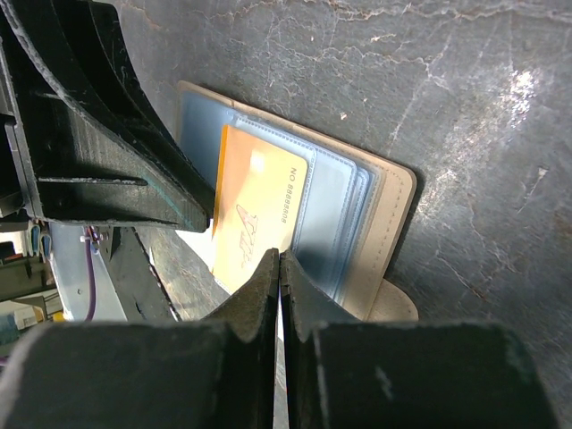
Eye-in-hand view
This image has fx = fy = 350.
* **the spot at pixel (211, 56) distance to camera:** 0.190 meters
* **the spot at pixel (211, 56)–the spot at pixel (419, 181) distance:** 0.137 meters
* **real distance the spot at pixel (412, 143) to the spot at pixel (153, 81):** 0.209 meters
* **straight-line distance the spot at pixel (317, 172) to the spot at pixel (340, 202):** 0.015 meters
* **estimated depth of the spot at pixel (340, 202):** 0.127 meters
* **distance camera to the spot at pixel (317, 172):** 0.132 meters
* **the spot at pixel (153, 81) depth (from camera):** 0.252 meters
